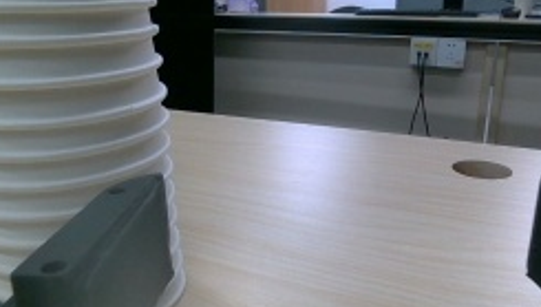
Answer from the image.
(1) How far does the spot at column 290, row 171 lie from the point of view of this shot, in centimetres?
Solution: The camera is 40.7 cm from the spot at column 290, row 171.
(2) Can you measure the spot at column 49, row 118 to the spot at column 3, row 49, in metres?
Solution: Roughly 0.026 m.
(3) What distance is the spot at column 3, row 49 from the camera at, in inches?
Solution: About 6.5 in from the camera.
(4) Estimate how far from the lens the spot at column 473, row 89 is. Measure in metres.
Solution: That's 1.500 m.
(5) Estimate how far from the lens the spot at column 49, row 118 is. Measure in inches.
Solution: It's about 6.8 in away.
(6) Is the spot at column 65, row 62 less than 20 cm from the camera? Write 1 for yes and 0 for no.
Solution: 1
